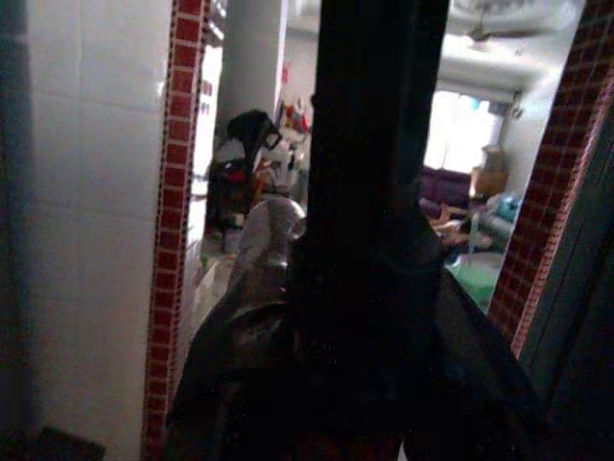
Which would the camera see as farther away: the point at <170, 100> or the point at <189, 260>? The point at <189, 260>
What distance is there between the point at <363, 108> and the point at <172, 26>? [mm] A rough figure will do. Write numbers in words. Seven hundred ninety-eight millimetres
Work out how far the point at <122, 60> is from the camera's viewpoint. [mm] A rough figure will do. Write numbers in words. Seven hundred forty-eight millimetres
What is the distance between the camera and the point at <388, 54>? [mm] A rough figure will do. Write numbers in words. Sixty-six millimetres
